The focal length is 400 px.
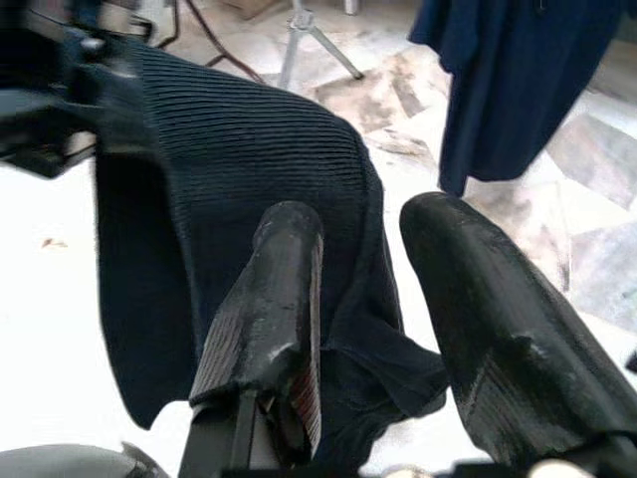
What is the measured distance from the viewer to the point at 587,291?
86.9cm

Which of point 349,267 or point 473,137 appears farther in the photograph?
point 473,137

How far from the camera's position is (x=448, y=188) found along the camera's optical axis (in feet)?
3.288

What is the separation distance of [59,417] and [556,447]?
1044 millimetres

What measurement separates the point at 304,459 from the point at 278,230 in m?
0.041

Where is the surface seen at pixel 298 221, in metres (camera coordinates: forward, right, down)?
(0.084, -0.005, -0.003)

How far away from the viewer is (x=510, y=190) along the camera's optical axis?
1026 mm

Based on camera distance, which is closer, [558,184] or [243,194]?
[243,194]

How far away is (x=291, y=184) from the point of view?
11.8cm

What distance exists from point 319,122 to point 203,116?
0.033 metres

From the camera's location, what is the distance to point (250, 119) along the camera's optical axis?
114 mm

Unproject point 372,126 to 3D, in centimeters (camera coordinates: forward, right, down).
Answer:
(121.6, 15.2, -32.4)

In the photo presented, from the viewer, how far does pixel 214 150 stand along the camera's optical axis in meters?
0.116

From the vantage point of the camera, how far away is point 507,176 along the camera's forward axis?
3.248 ft

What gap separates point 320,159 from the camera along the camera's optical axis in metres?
0.118

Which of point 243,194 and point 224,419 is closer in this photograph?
point 224,419

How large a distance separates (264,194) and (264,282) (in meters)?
0.060

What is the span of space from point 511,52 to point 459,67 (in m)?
0.088

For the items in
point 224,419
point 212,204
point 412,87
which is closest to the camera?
point 224,419

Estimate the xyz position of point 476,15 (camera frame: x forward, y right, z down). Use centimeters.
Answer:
(61.6, 23.5, -33.5)

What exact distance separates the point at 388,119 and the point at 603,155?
0.580 metres

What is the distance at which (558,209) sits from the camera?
3.220ft

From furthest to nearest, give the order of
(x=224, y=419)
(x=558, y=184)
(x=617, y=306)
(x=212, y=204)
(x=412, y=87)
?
(x=412, y=87), (x=558, y=184), (x=617, y=306), (x=212, y=204), (x=224, y=419)
